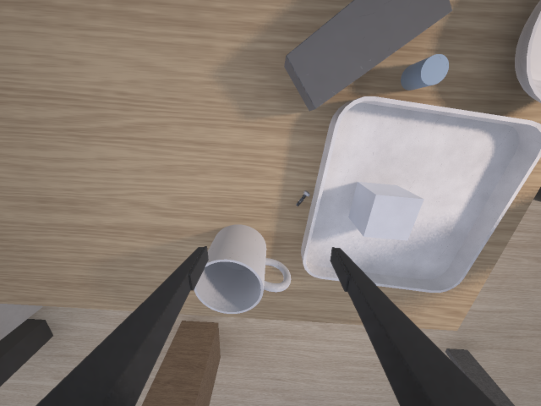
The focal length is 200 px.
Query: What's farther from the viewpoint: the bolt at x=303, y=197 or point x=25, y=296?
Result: Point x=25, y=296.
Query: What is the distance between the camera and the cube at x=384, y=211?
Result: 0.221 meters.
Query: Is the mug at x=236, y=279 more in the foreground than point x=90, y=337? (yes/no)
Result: Yes.
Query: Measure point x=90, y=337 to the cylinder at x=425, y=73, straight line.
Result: 2.625 meters.
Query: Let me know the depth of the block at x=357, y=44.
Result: 0.179 meters.
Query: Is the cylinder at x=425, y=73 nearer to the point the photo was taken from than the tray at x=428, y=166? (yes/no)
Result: Yes.
